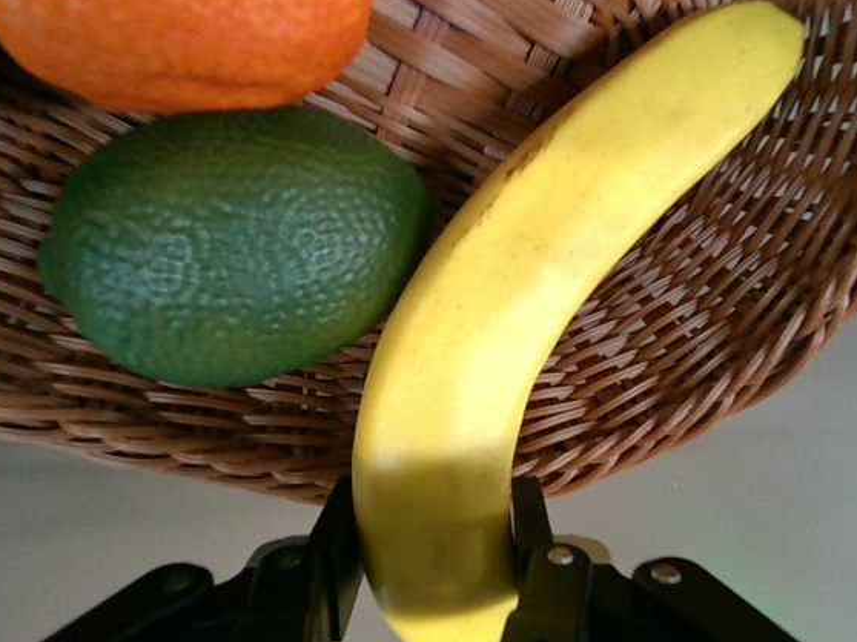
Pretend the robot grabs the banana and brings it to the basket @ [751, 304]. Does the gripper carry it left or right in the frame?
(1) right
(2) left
1
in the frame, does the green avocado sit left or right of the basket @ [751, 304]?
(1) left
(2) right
1
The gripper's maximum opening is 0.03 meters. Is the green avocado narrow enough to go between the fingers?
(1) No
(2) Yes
1
